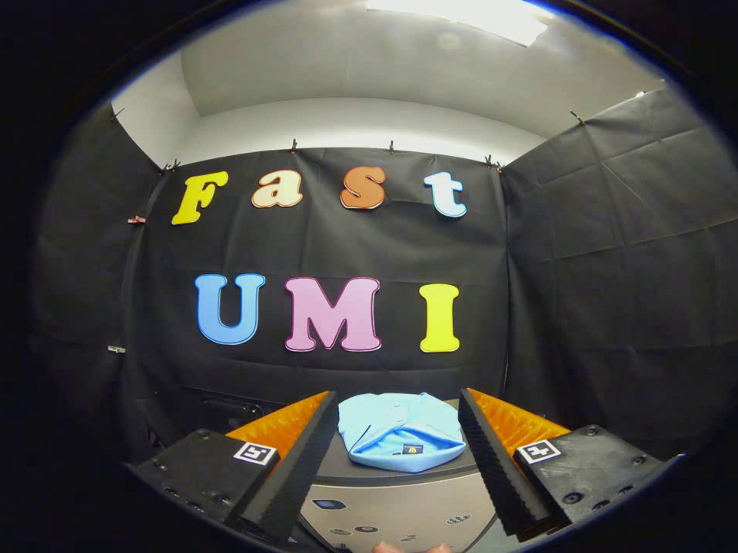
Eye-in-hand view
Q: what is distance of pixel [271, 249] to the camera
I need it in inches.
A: 38.5 inches.
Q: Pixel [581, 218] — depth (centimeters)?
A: 63.8 centimeters.
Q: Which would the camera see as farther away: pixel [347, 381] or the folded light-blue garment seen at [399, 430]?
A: Pixel [347, 381].
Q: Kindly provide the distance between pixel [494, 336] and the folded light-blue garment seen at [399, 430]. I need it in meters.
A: 0.804 meters.
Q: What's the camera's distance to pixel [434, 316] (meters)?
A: 0.951 meters.
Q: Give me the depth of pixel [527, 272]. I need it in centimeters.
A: 91.2 centimeters.
